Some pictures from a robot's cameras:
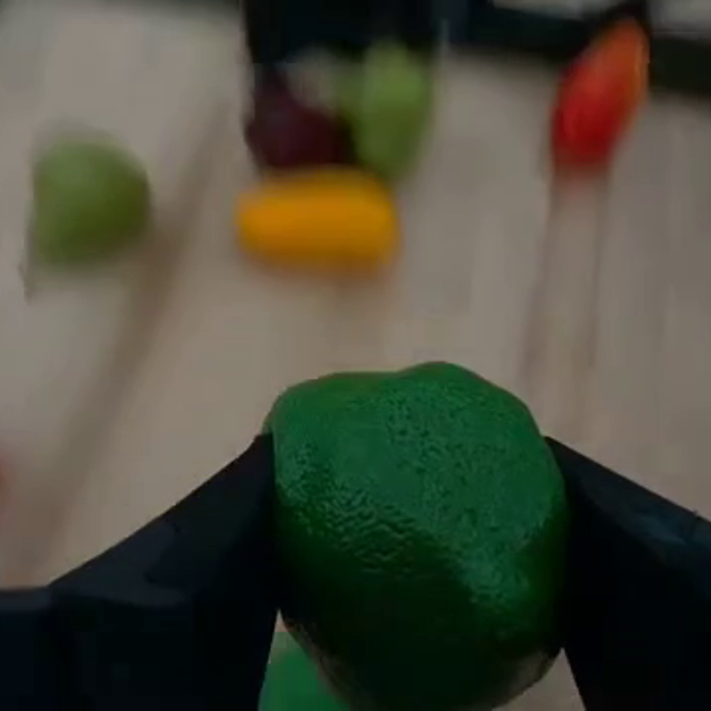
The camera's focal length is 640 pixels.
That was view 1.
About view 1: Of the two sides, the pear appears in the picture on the left.
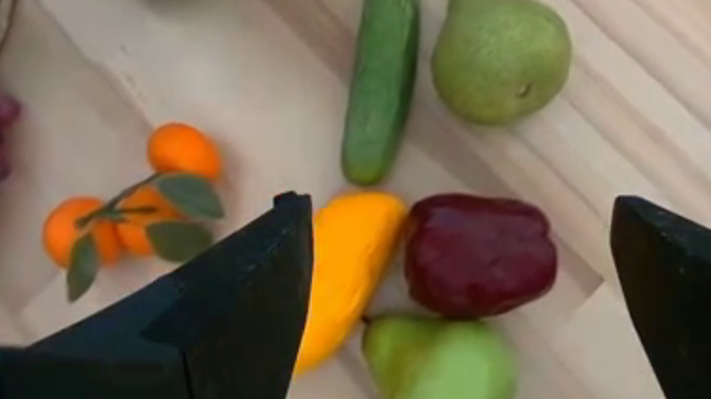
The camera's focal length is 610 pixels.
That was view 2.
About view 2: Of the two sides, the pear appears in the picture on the right.
